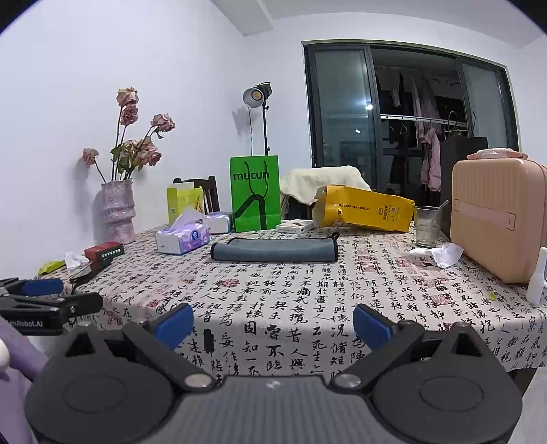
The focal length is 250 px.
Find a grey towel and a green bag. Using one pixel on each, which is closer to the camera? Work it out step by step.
Grey towel: at (238, 250), depth ≈ 58.5 cm
Green bag: at (253, 176), depth ≈ 88.2 cm
Comparison: 58.5 < 88.2
Answer: grey towel
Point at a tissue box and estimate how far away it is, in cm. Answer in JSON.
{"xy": [187, 235], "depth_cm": 67.4}
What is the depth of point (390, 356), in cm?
6.5
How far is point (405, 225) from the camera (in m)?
0.768
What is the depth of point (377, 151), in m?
2.180
